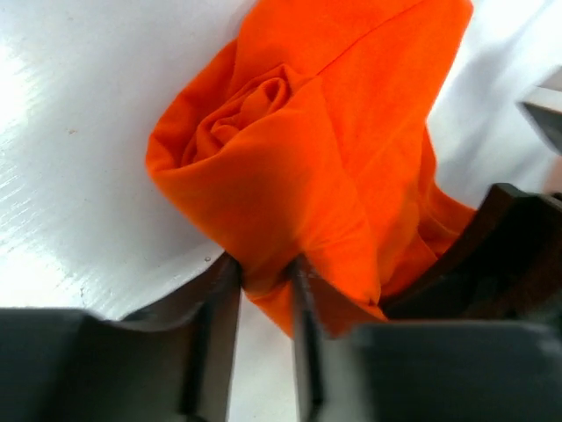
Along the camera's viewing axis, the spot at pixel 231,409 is 8.0 in out.
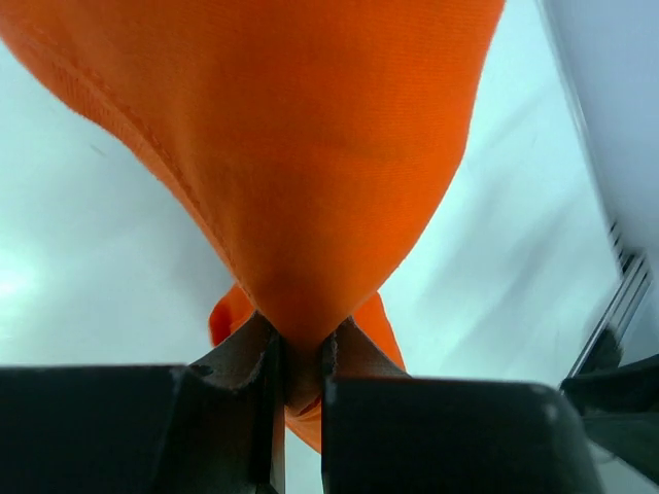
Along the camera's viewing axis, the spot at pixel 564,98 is 23.6 in out.
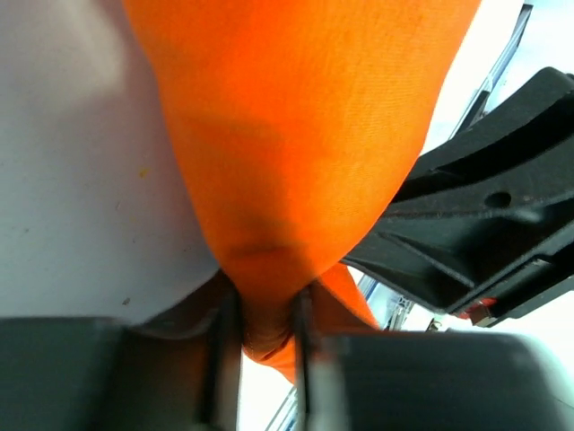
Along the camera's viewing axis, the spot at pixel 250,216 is 3.6 in out.
